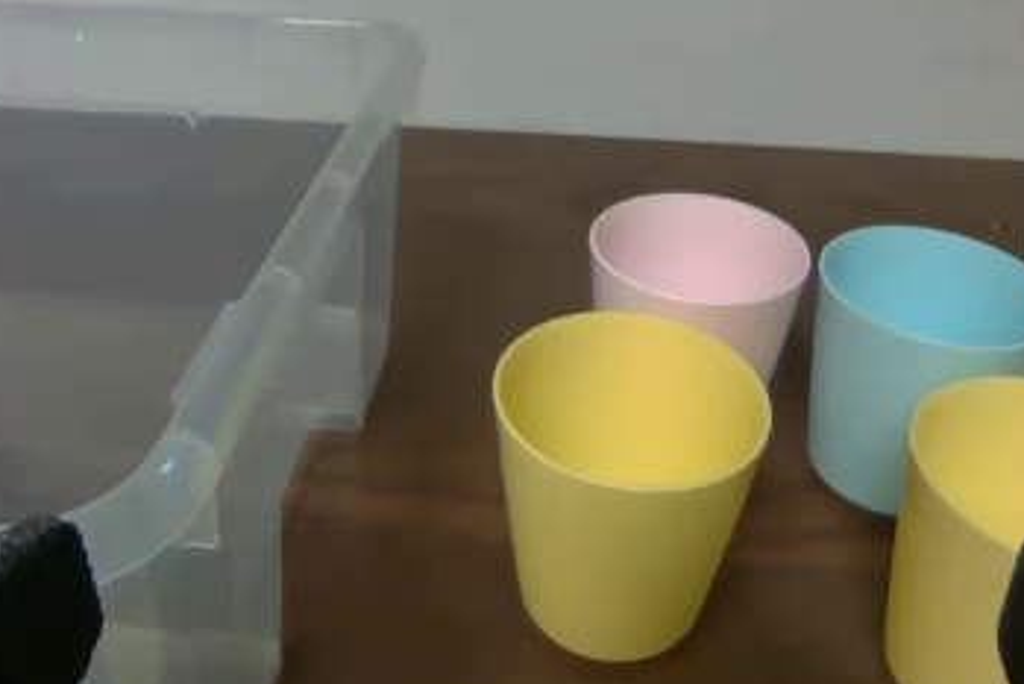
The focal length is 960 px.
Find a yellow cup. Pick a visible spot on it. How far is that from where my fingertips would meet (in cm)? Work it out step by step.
Where the fingertips would meet: at (532, 610), depth: about 9.5 cm
Yellow cup: at (632, 397), depth: about 29.2 cm
Forward = object depth - fingertip depth = 29.2 - 9.5 = 19.7 cm
Right of the fingertips: about 3.0 cm
Down from the fingertips: about 0.7 cm
Distance = sqrt(forward^2 + right^2 + down^2) = sqrt(19.7^2 + 3.0^2 + 0.7^2) = 19.9 cm
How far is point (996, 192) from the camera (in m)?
0.560
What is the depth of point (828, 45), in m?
0.561
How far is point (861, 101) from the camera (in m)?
0.580
